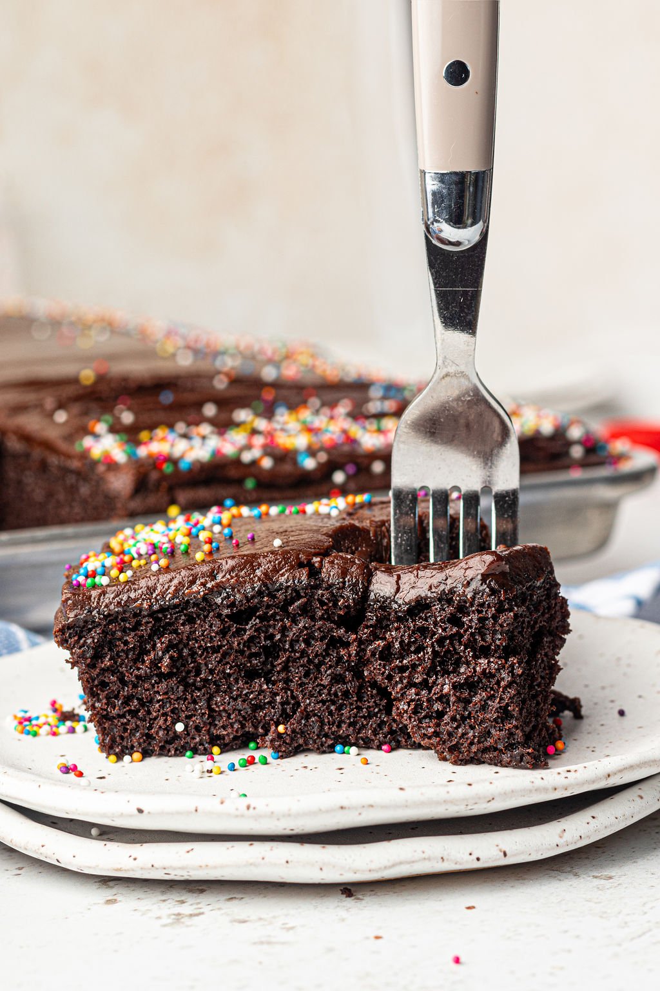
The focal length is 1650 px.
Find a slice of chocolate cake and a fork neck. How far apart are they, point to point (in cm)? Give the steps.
Slice of chocolate cake: at (312, 635), depth ≈ 29.8 cm
Fork neck: at (455, 301), depth ≈ 30.0 cm
Gap across the image ≈ 6.6 cm
Depth gap = 30.0 − 29.8 = 0.2 cm
Straight-line distance = √(gap across the image² + depth gap²) = √(6.6² + 0.2²) = 6.6 cm
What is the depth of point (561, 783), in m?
0.265
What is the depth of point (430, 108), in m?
0.285
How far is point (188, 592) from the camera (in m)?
0.297
